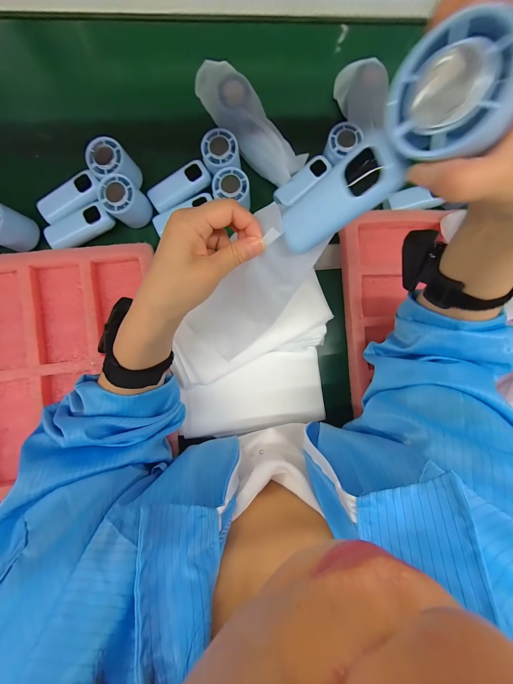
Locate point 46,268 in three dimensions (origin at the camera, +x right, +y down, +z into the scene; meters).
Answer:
(-0.299, -0.106, 0.363)

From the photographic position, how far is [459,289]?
25.0 centimetres

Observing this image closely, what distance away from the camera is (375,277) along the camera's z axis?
418 millimetres

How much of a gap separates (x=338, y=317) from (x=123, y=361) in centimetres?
32.8

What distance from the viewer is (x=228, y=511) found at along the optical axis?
8.71 inches

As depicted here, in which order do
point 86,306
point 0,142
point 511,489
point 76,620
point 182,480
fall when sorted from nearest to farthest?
point 76,620
point 511,489
point 182,480
point 86,306
point 0,142

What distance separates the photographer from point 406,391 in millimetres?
280

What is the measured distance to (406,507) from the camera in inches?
6.81

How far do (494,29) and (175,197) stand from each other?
14.69 inches

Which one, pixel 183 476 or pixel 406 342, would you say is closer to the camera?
pixel 183 476

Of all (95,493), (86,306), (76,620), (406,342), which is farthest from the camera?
(86,306)

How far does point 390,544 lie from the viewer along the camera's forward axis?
0.164 meters

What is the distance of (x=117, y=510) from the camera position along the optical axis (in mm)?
204

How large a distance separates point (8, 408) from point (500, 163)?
0.565 meters

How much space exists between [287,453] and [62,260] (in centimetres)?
40.3

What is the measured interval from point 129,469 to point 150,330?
146mm

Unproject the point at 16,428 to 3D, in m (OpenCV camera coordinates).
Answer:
(-0.343, 0.123, 0.364)

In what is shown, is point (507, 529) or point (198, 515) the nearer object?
point (507, 529)

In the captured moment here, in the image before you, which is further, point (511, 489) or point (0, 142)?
point (0, 142)

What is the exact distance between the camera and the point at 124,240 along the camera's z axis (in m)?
0.408

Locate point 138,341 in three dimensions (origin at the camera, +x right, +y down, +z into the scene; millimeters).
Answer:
(-104, 0, 225)

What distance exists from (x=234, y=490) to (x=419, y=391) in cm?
21.6

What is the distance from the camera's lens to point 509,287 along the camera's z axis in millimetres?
234
